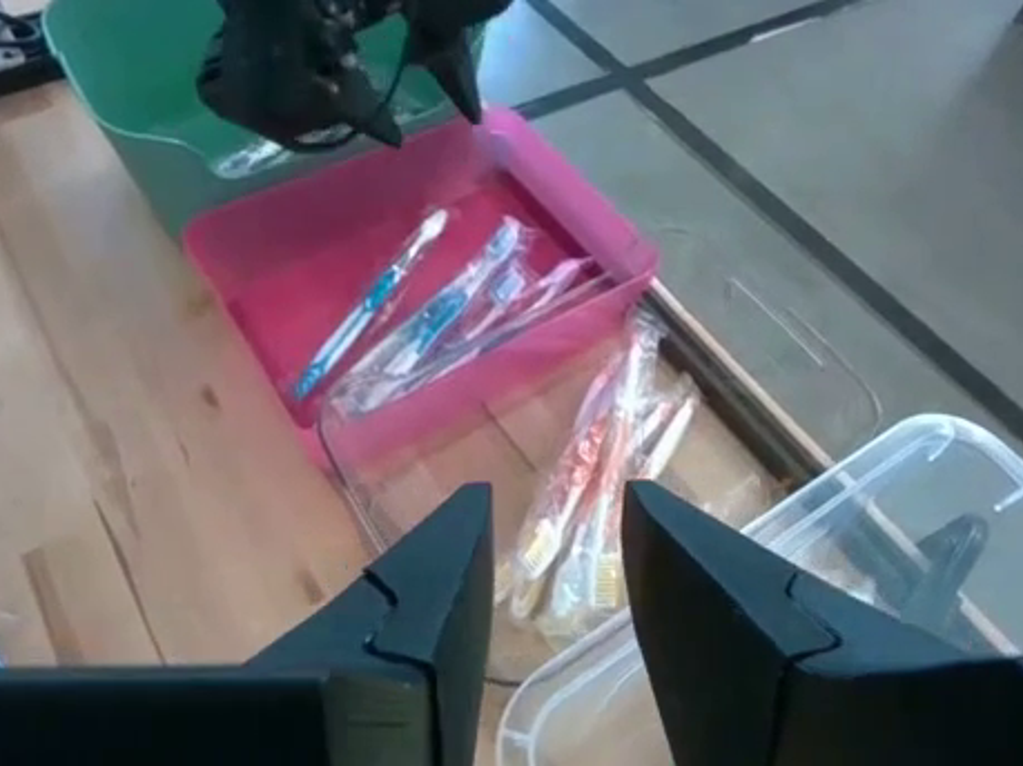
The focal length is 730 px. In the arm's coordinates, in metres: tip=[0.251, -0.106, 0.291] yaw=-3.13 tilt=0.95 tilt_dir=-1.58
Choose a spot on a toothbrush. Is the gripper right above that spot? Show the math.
Toothbrush: pixel (337, 346)
Spot straight below the gripper: (524, 717)
Gap right in the picture: about -0.112 m
Gap up in the picture: about 0.247 m
Picture right, in the arm's axes = (cos(yaw), sin(yaw)) = (cos(-3.13), sin(-3.13)) = (-1.000, -0.012)
Picture up, in the arm's axes = (-sin(yaw), cos(yaw)) = (0.012, -1.000)
Move = gap right * picture right + gap up * picture up = -0.112 * (-1.000, -0.012) + 0.247 * (0.012, -1.000) = (0.115, -0.246) m
New position = tip + move = (0.251, -0.106) + (0.115, -0.246) = (0.366, -0.352) m
Distance to move = sqrt(0.115^2 + (-0.246)^2) = 0.272 m
Lined up (within 0.02 m)? 0.272 >= 0.02, so no
